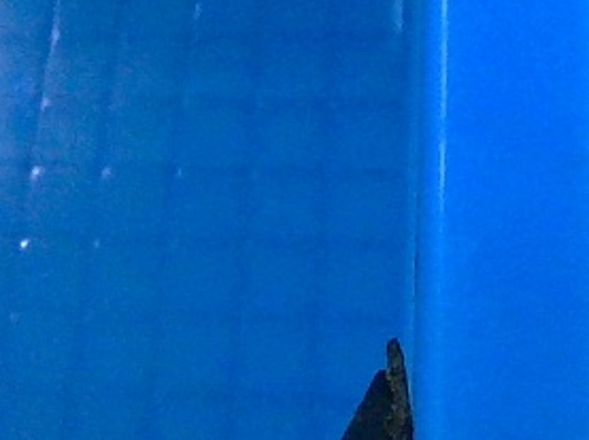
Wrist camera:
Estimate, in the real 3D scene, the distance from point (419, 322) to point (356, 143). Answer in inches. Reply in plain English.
Taking depth into account, point (419, 322) and point (356, 143) are 7.1 inches apart.
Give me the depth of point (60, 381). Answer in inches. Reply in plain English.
The camera sees point (60, 381) at a depth of 9.0 inches.
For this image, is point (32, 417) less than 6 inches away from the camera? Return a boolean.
False
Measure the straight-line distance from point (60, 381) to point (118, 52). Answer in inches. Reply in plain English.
distance from point (60, 381) to point (118, 52) is roughly 3.8 inches
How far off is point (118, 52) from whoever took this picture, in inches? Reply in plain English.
The camera sees point (118, 52) at a depth of 10.0 inches.
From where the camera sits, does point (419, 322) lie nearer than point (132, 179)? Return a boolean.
True
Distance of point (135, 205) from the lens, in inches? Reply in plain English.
Along the camera's viewing axis, point (135, 205) is 9.4 inches out.
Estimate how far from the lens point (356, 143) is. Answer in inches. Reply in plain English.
The camera is separated from point (356, 143) by 9.8 inches.
